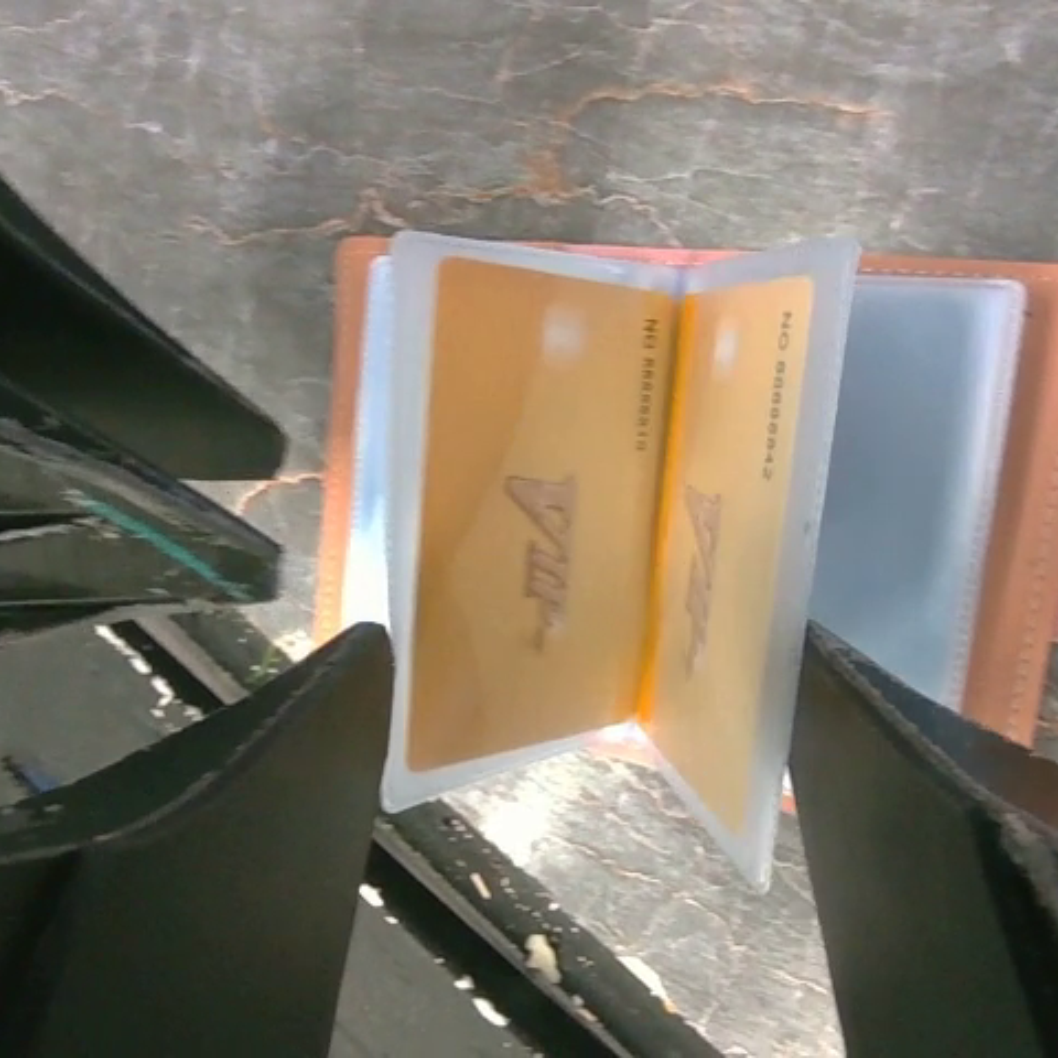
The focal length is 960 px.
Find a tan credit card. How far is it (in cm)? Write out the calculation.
Position in the image: (547, 384)
Opposite edges: (517, 748), (557, 276)
Size in pixels = √((557 - 517)² + (748 - 276)²) = 474 px
Physical size ≈ 7.9 cm
Depth = focal length · physical size / size in pixels = 960 · 7.9 / 474 = 16.0 cm
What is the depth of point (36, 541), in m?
0.16
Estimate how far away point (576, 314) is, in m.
0.15
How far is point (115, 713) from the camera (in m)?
0.28
